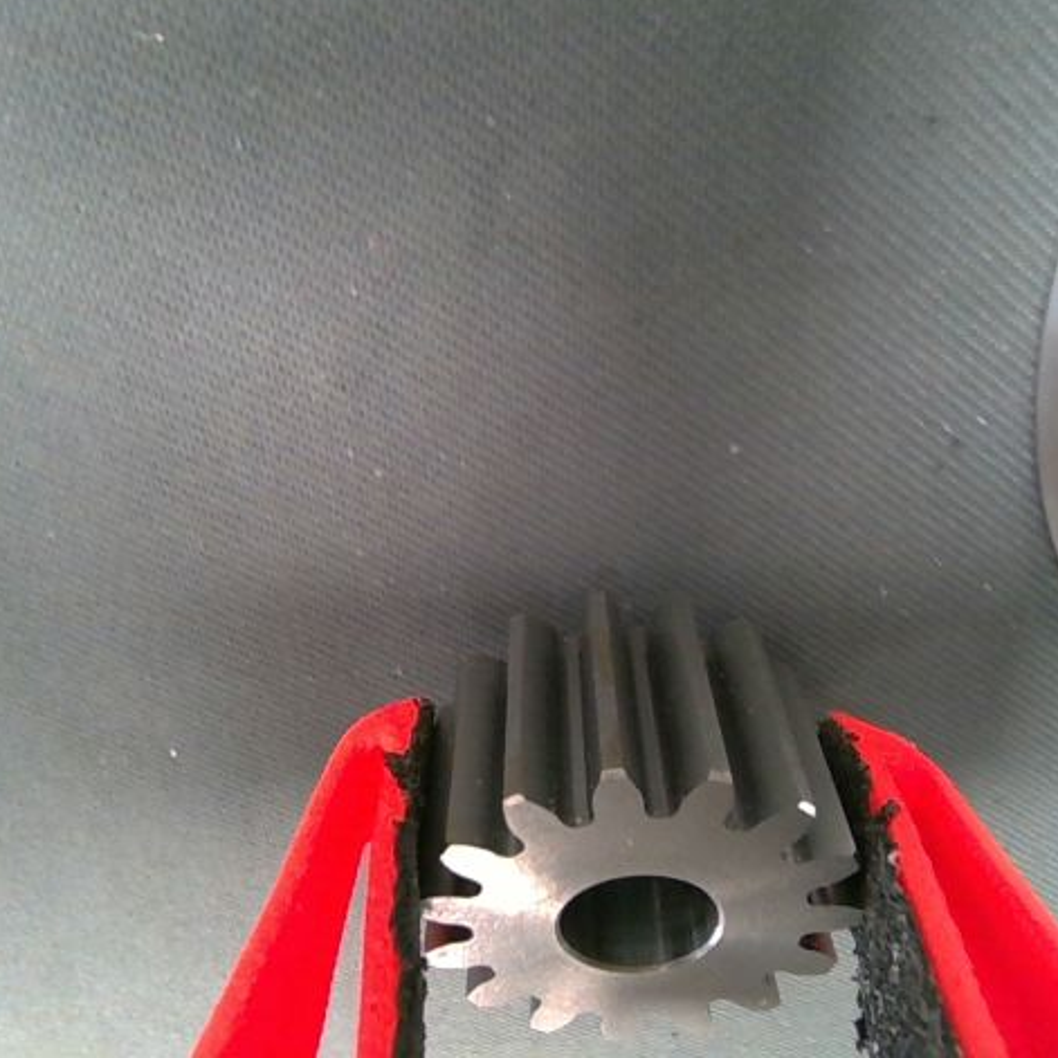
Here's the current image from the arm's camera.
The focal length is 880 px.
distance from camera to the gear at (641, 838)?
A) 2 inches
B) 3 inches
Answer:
B)
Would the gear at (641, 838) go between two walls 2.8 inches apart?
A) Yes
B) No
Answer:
A)
